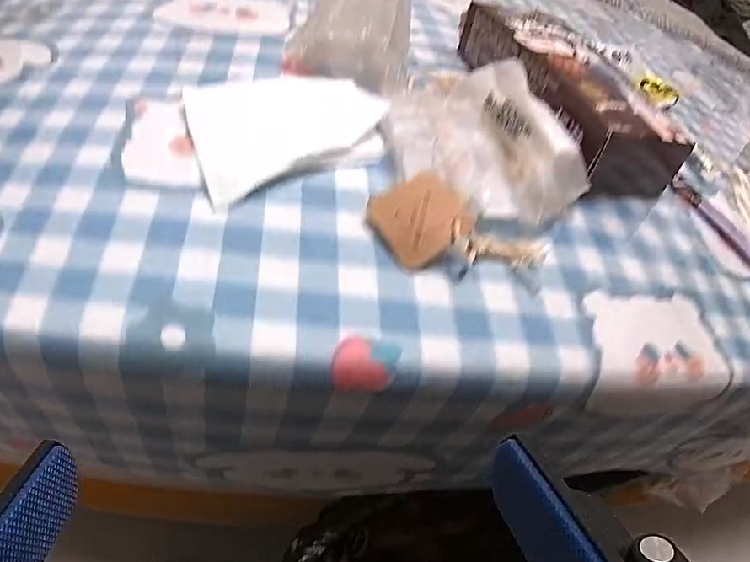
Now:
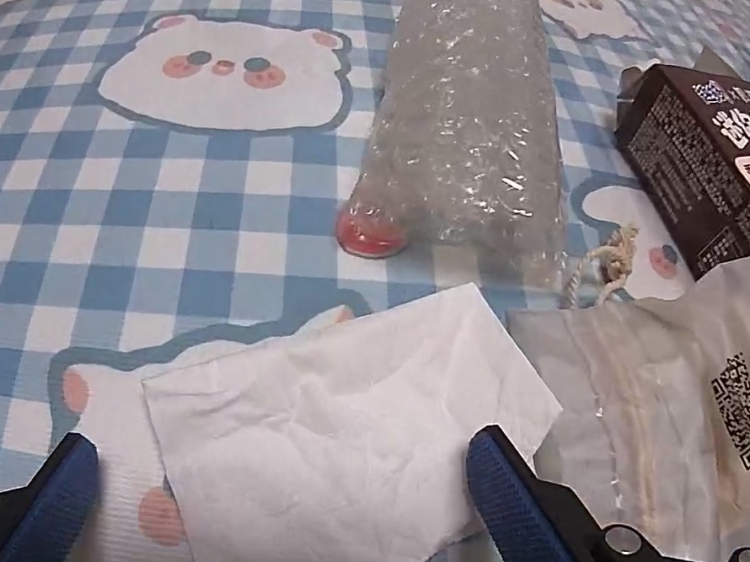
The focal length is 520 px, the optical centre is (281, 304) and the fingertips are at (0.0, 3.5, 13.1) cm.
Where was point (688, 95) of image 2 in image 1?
[491, 13]
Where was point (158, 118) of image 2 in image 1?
[187, 27]
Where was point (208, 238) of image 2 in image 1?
[213, 67]
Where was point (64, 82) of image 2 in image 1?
[129, 11]
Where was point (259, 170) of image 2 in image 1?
[242, 46]
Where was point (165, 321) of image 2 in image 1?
[191, 88]
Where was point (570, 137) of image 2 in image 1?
[426, 49]
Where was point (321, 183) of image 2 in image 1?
[274, 51]
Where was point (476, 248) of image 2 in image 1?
[352, 67]
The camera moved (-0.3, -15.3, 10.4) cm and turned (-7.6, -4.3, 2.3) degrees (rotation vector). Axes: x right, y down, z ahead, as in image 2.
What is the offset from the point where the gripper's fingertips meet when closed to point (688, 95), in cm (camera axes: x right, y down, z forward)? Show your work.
Match in image 1: (491, 13)
Lens distortion: too large to triangulate
Estimated depth ≈ 13.6 cm
Right of the camera ≈ 15.0 cm
Down from the camera ≈ -7.7 cm
From the fingertips = (right, down, depth) - fingertips = (15.0, -7.7, 13.6) - (0.0, 3.5, 13.1) = (15.0, -11.2, 0.5) cm
Between the fingers? no
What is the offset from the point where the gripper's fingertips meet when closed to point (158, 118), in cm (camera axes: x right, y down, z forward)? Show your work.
Match in image 1: (187, 27)
Lens distortion: too large to triangulate
Estimated depth ≈ 18.0 cm
Right of the camera ≈ -4.5 cm
Down from the camera ≈ -6.9 cm
From the fingertips = (right, down, depth) - fingertips = (-4.5, -6.9, 18.0) - (0.0, 3.5, 13.1) = (-4.5, -10.4, 4.9) cm
Between the fingers? no
